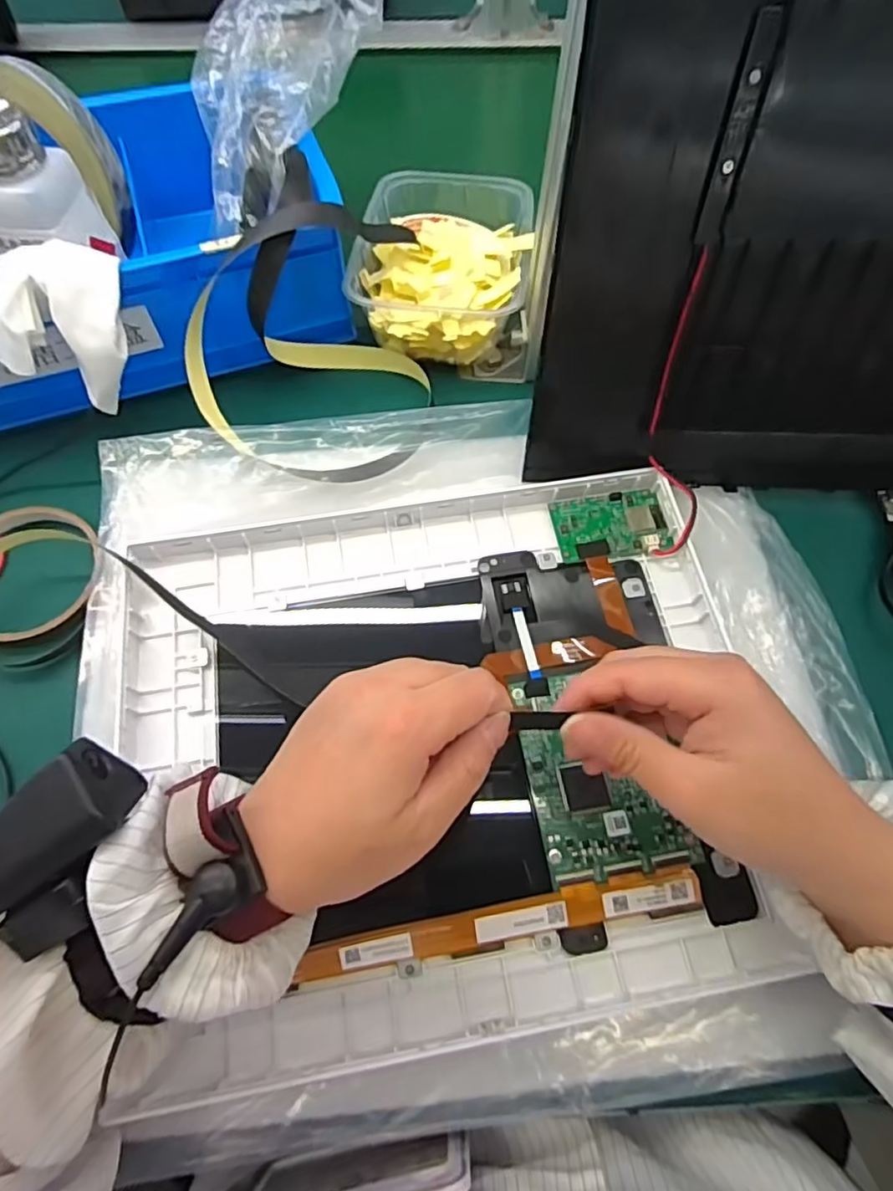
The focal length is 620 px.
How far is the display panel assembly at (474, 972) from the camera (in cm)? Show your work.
Endpoints: (87, 731), (828, 731)
Real size ~ 36.5 cm
Size in the image = 828 - 87 = 741 px
Depth = focal length * real size / size in the image = 620 * 36.5 / 741 = 30.5 cm
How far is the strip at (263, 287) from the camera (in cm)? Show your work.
Endpoints: (294, 147), (296, 477)
Real size ~ 19.6 cm
Size in the image = sqrt((296 - 294)**2 + (477 - 147)**2) = 330 px
Depth = focal length * real size / size in the image = 620 * 19.6 / 330 = 36.8 cm
